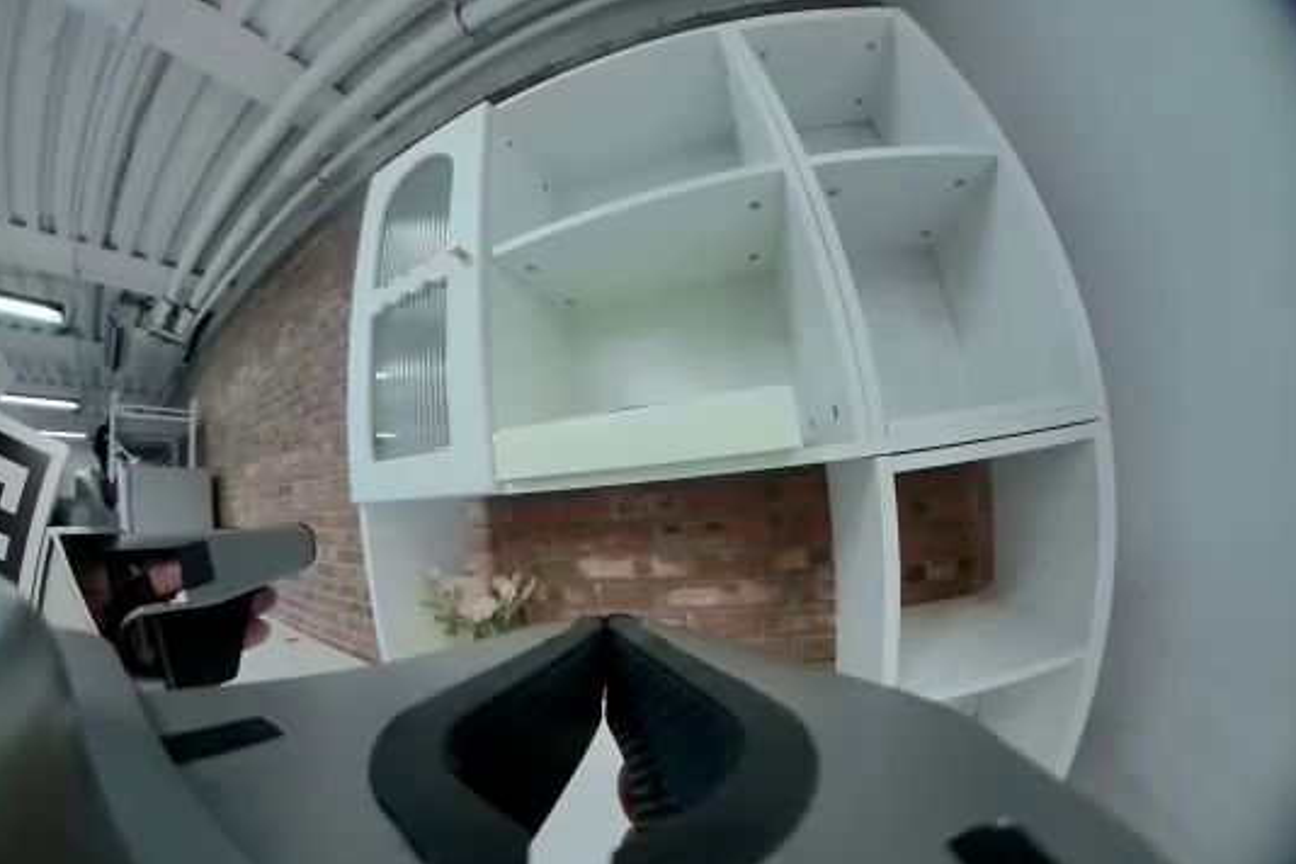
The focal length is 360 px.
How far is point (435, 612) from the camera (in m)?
0.588
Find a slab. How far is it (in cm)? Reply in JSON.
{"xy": [646, 438], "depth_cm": 34.5}
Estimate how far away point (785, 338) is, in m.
0.556
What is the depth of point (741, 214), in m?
0.428
